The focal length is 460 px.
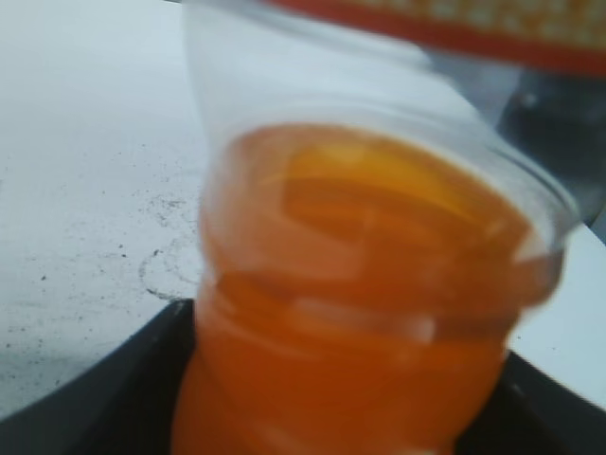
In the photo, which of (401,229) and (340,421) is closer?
(340,421)

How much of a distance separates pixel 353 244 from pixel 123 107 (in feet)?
0.532

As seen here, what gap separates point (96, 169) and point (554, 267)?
21.9cm

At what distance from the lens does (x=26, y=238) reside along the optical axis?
16.9cm

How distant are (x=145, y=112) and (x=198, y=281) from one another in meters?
0.145

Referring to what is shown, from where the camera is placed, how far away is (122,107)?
272mm

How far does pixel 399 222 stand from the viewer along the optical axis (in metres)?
0.226

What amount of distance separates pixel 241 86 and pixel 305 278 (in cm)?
19.1

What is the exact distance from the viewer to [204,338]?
103 millimetres

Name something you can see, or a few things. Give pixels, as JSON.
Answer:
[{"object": "bottle", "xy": [368, 285]}]

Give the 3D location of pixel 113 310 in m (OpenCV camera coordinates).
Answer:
(-0.060, 0.031, 0.149)

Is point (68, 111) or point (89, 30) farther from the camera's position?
point (89, 30)

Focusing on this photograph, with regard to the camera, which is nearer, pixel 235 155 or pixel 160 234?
pixel 160 234

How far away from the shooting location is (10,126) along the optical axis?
23.1 centimetres

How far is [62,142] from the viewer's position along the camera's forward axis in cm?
22.8

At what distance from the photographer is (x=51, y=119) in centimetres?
24.5

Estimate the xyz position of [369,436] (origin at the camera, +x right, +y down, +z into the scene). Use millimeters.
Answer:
(12, 40, 83)

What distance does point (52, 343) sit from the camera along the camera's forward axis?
0.135 meters
